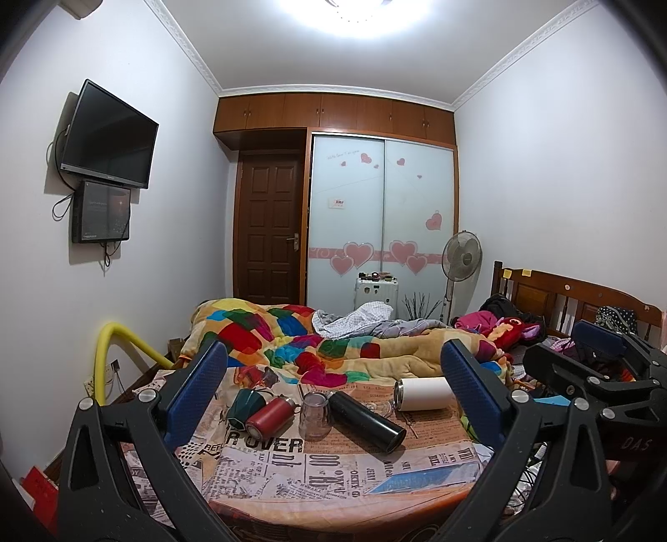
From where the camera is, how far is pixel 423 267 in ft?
8.063

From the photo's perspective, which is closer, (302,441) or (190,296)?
(302,441)

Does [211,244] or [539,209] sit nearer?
[539,209]

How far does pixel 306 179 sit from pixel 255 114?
3.008ft

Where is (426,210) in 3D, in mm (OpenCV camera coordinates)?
(919, -580, 2400)

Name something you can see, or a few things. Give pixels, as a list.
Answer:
- table (334, 492)

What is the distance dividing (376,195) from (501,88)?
160.1 centimetres

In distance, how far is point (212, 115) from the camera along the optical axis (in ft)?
6.824

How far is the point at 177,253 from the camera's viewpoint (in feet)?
5.956

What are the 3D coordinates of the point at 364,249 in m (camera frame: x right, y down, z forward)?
(0.292, -0.181, 2.439)

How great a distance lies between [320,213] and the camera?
2.388m

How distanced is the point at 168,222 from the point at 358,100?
6.932 ft

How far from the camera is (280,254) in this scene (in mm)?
3008

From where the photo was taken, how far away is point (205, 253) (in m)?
2.408

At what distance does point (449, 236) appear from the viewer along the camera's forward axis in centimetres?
243.4

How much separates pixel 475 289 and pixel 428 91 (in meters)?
2.030

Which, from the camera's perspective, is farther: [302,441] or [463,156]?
[463,156]

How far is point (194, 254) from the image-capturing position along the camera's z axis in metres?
2.145
